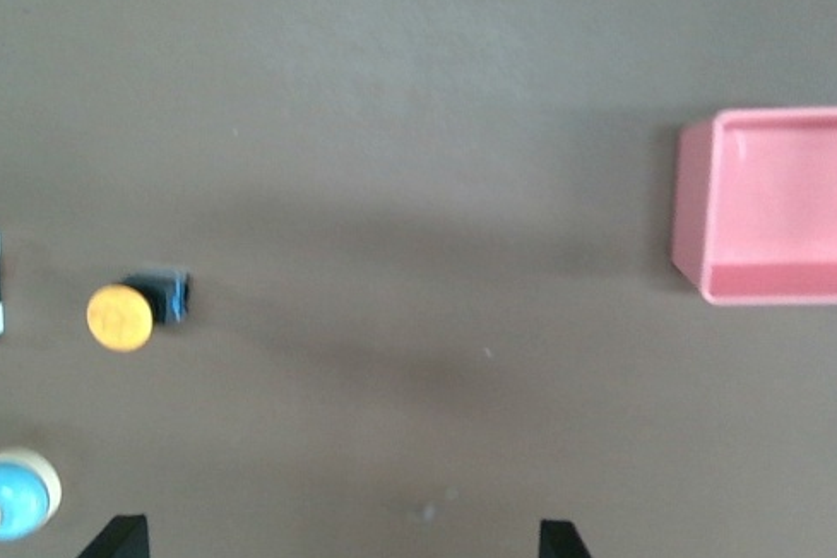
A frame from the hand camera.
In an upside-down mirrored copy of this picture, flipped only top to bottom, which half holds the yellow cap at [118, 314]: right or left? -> left
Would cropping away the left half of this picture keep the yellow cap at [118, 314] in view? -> no
